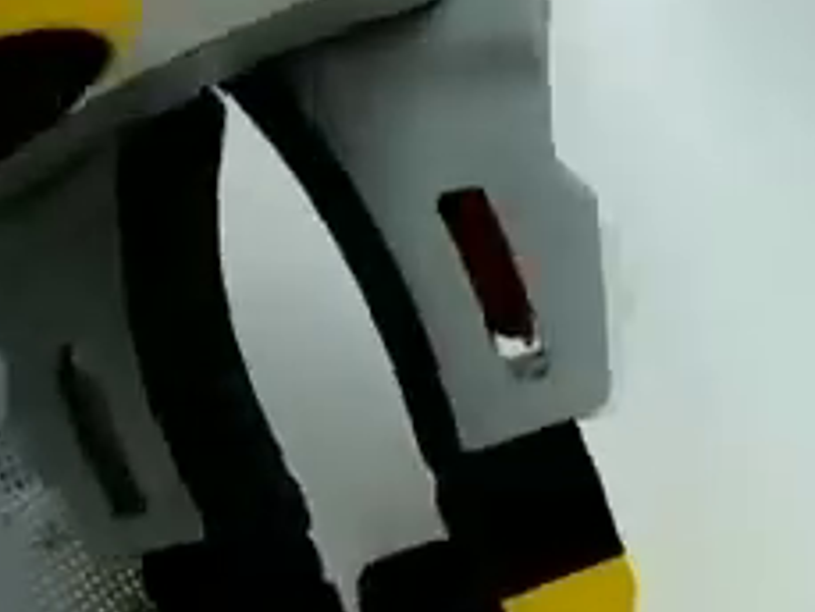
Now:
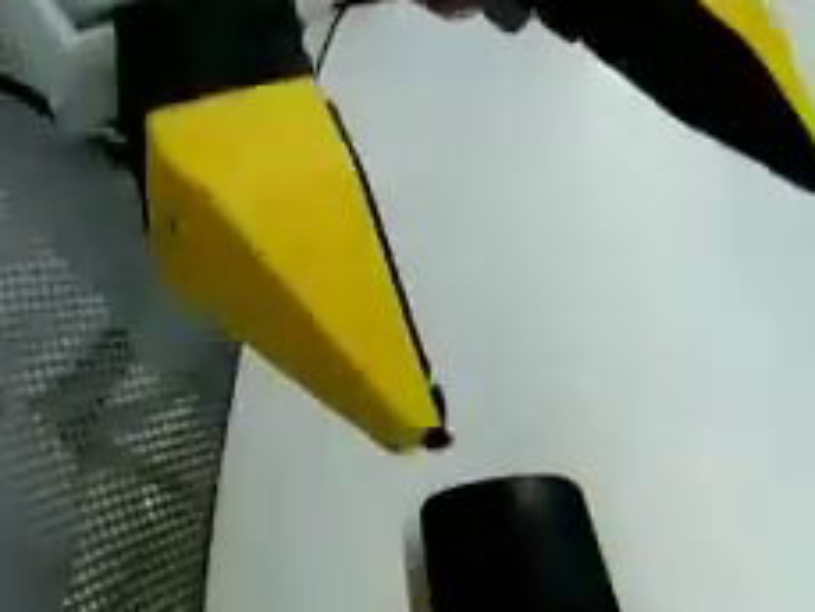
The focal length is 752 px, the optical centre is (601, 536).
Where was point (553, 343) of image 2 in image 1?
hidden
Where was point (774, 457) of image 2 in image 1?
[757, 460]
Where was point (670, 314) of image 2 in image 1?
[635, 288]
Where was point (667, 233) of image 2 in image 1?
[629, 180]
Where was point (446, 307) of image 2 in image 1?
hidden
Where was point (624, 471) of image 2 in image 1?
hidden
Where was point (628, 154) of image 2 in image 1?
[582, 86]
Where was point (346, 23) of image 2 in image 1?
out of view
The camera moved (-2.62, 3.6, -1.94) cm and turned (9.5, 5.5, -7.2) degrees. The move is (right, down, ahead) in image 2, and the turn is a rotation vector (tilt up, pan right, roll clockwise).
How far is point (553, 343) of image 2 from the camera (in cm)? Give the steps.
Same point in image 1: hidden, so can't triangulate
Depth by eye ~ 22.4 cm
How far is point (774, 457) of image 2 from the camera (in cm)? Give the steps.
Same point in image 1: (757, 460)
Lens distortion: small
With the camera's turn undone = (757, 460) rotated by (-9.5, -5.5, 7.2) degrees = (683, 600)
Shift in y = 600 - 457 = 143 px
Pixels from centre = 600 - 536 = 64 px
Depth = (focal length * move down - pixels from centre * move ahead) / shift = (752 * 3.6 - 64 * (-1.94)) / 143 = (2707.2 - (-124.16)) / 143 = 2831.36 / 143 = 19.8 cm
